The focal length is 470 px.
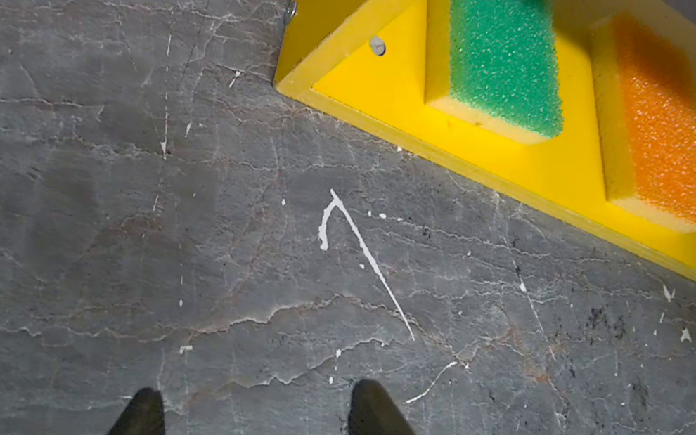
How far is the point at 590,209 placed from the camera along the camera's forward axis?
29.3cm

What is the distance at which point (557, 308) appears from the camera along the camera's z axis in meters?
0.281

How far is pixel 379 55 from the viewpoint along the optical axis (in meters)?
0.224

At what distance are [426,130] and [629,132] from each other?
137mm

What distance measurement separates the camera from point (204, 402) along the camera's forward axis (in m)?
0.167

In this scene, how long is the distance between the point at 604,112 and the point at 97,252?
0.294 meters

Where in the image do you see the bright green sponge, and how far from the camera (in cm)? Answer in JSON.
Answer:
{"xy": [501, 41], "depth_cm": 24.2}

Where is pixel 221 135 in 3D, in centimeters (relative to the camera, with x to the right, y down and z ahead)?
(-5.2, -3.2, 18.5)

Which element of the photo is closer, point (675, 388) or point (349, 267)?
point (349, 267)

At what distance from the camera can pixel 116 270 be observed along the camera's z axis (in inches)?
6.09

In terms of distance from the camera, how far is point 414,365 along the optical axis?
0.725 ft

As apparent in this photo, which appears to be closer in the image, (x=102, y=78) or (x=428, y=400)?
(x=102, y=78)

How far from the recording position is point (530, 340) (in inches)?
10.39

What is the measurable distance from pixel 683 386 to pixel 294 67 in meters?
0.292

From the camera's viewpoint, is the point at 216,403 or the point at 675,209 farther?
the point at 675,209

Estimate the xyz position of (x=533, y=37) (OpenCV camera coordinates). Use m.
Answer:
(0.094, -0.089, 0.257)

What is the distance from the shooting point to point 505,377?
0.250 metres

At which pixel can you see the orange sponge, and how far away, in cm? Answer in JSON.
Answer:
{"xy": [659, 129], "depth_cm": 31.0}

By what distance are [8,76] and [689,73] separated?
395 millimetres
